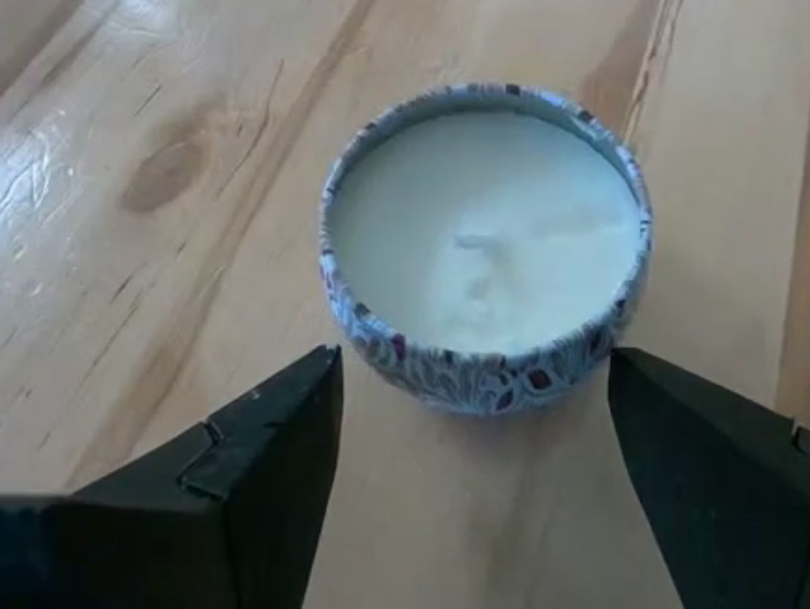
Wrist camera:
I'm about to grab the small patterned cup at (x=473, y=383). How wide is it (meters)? 0.058
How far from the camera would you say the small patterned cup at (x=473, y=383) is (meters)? 0.101
